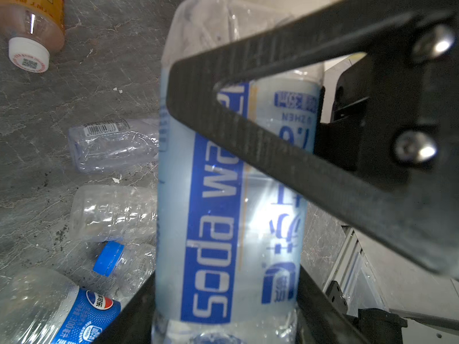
- sideways offset of the orange bottle from fingertips (mm; positive means right): -207
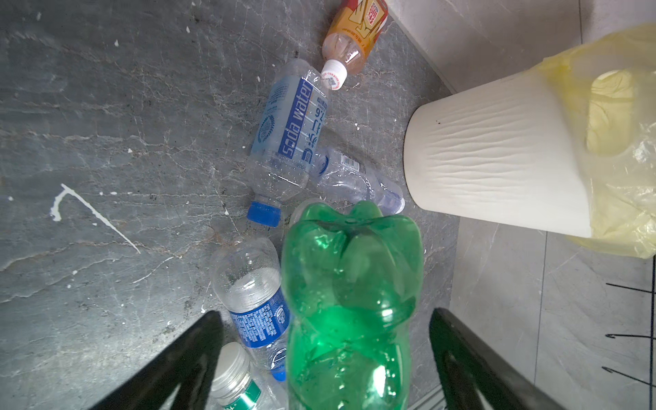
- sideways offset of the orange-labelled bottle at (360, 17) from fingertips (mm; count right as positive): +44
